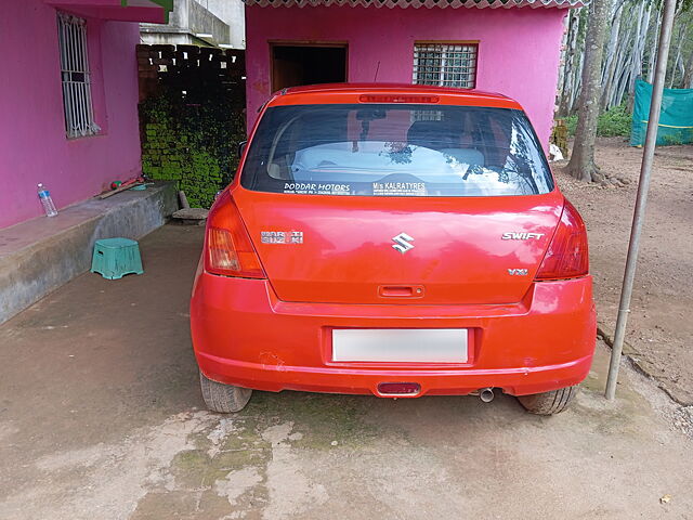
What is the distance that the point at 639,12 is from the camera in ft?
115

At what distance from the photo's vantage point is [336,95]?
273 centimetres

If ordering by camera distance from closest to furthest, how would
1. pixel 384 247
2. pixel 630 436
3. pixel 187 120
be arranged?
pixel 384 247 < pixel 630 436 < pixel 187 120

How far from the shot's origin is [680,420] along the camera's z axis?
10.2 ft

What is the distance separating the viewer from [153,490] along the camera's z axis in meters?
2.46

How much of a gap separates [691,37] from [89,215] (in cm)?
4546

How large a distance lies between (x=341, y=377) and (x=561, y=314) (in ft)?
3.04

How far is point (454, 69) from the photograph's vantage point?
26.9 ft

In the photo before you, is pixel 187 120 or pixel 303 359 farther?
pixel 187 120

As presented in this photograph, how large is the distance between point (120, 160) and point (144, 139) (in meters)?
0.80

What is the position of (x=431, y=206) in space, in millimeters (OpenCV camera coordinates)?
(344, -217, 2430)

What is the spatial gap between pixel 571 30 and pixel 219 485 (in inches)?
1067

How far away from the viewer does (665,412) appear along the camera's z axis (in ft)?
10.5

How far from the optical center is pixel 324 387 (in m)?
2.48

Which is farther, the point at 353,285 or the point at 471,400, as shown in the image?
the point at 471,400

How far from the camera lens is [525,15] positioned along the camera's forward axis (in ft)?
26.2

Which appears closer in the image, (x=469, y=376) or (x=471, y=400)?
(x=469, y=376)

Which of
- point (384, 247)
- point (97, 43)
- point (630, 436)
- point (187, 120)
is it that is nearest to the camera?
point (384, 247)

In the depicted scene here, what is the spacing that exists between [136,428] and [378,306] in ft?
4.62

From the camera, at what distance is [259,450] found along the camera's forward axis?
275 centimetres

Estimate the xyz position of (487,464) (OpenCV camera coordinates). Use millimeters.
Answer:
(635, 917, 2693)

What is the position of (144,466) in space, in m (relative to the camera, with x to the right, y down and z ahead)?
(-0.88, 0.90, 2.62)

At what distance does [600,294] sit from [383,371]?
3.35 metres
